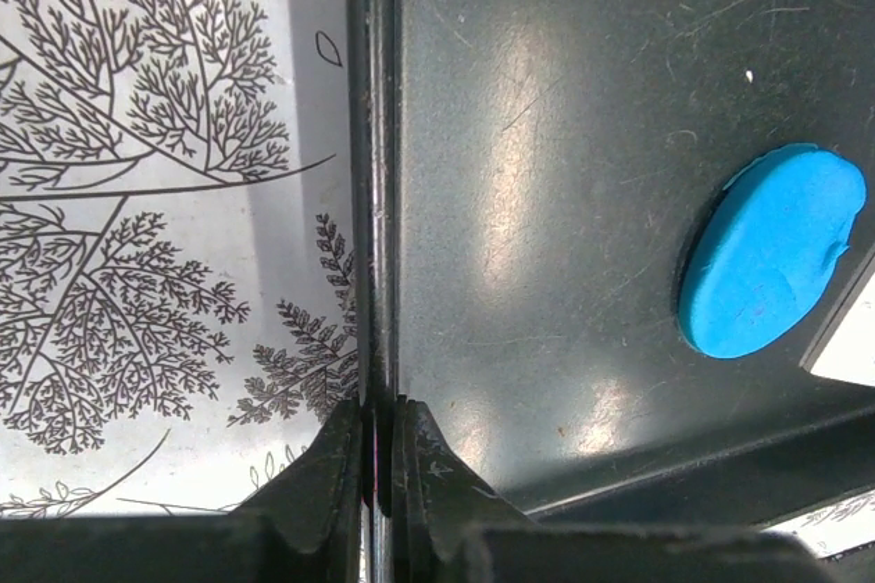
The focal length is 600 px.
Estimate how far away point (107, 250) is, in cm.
11.3
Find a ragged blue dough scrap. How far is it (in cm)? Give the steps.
Location: (761, 264)
Edge pixels: (715, 356), (821, 150)
Span in the image = sqrt((821 - 715)^2 + (356 - 150)^2) = 232 px
Real span: about 6.2 cm
Depth = focal length * real span / span in the image = 600 * 6.2 / 232 = 16.0 cm
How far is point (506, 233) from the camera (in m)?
0.142
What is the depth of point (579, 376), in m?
0.176
